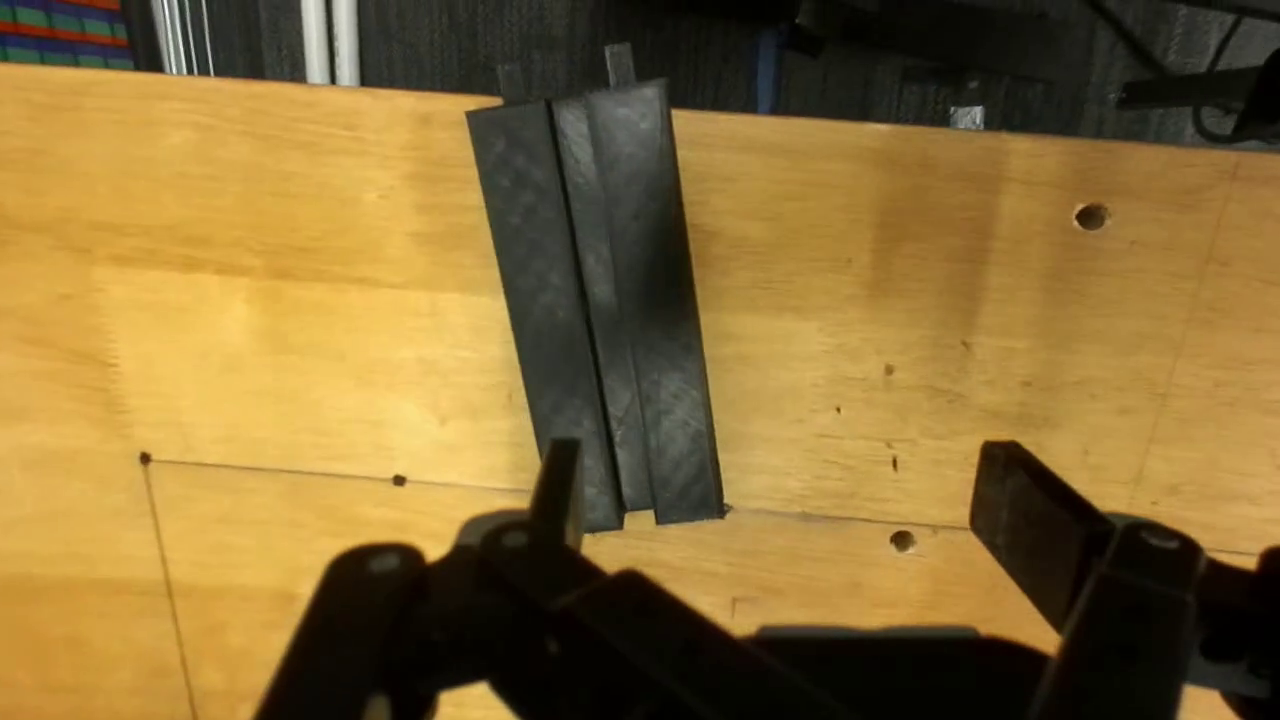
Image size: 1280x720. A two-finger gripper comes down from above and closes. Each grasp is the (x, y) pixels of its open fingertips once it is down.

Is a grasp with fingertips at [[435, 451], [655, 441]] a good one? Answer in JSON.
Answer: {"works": false, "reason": "finger_hits_object"}

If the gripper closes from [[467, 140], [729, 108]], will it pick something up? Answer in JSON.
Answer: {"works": false, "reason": "off_balance"}

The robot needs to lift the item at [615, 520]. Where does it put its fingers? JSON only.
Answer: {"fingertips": [[490, 331], [729, 298]]}

